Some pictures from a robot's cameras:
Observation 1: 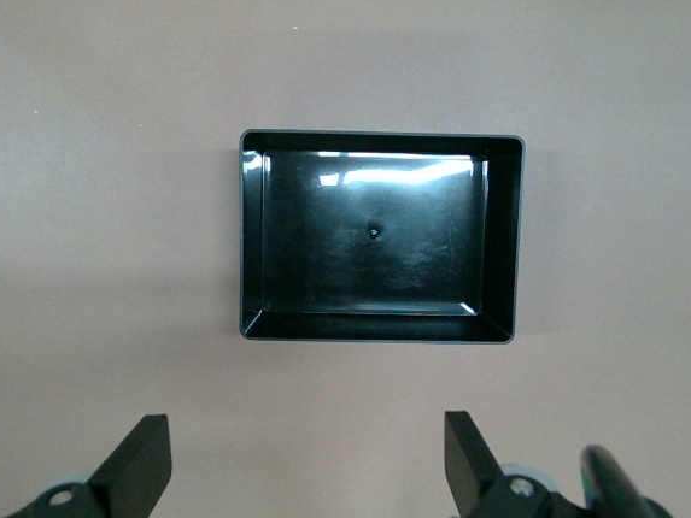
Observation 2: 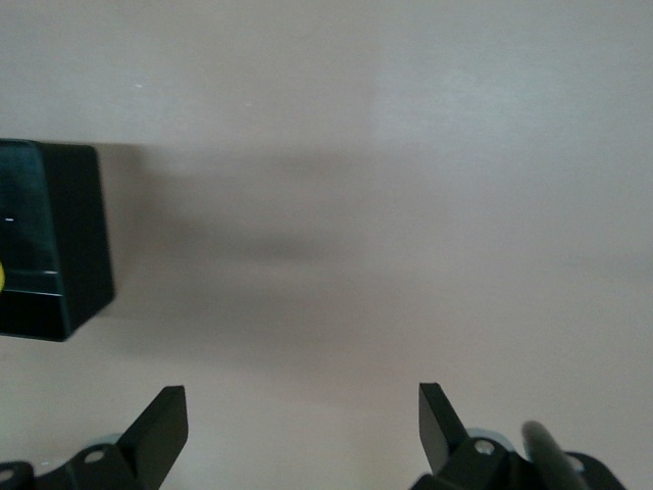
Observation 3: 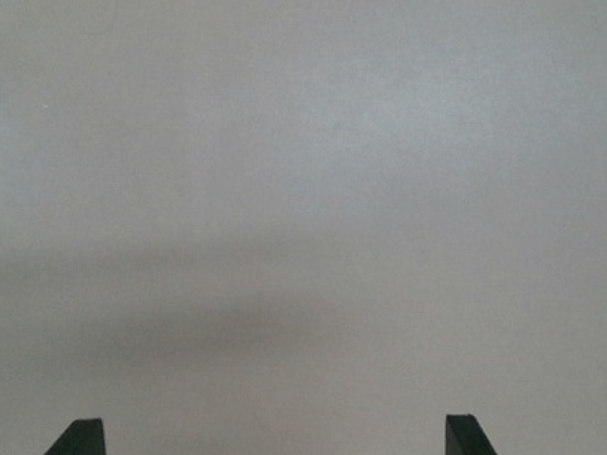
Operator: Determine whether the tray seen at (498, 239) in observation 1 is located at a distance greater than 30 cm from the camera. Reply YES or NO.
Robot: YES
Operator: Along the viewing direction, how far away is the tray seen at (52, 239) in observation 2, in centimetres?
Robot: Maybe 43.4 cm.
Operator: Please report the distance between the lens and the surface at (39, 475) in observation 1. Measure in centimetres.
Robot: 66.2 cm, roughly.
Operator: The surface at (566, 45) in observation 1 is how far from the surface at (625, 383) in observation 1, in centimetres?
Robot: About 47.1 cm, straight-line.
